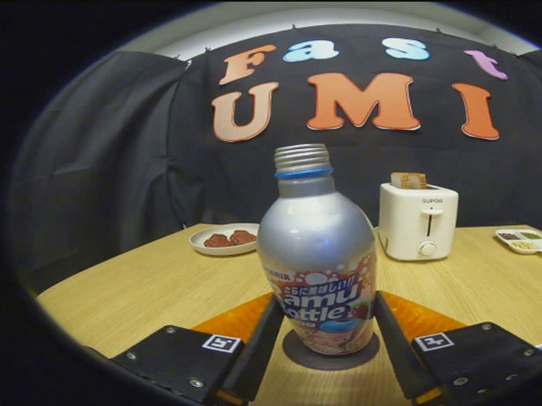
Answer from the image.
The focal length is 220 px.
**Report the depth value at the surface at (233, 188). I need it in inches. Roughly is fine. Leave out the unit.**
41

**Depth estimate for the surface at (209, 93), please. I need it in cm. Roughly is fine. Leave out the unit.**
102

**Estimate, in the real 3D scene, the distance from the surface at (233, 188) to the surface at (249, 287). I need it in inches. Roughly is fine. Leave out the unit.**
29

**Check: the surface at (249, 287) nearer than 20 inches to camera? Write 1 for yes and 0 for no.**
1

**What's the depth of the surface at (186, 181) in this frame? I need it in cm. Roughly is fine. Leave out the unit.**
115

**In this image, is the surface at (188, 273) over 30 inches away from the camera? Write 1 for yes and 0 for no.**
0

